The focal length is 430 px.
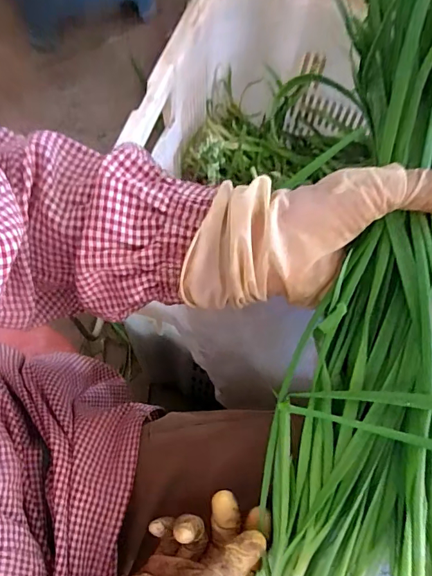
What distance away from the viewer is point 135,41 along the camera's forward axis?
128.9 centimetres

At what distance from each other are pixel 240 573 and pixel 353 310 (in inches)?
6.44

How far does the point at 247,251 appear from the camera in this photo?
24.4 cm

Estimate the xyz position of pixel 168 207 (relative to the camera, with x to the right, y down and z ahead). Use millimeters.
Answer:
(-29, -37, 261)

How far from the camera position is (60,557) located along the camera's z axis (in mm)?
244

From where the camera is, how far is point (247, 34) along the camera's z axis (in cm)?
68.4

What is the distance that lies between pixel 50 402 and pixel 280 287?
0.685 ft

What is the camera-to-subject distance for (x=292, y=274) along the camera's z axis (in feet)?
0.824

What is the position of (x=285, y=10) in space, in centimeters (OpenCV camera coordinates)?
(7.4, -30.7, 66.6)

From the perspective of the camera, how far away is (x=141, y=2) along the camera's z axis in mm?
1221

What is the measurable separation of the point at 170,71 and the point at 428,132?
38.4cm

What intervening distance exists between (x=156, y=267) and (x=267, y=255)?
0.063m

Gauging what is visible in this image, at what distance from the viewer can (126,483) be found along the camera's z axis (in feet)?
0.947

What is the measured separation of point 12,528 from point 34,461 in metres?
0.066

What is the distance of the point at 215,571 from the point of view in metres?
0.209

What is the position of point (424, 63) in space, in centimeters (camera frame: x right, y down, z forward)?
(10.7, -10.6, 28.9)

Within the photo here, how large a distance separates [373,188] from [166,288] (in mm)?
121

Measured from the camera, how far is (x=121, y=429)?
32.4 cm
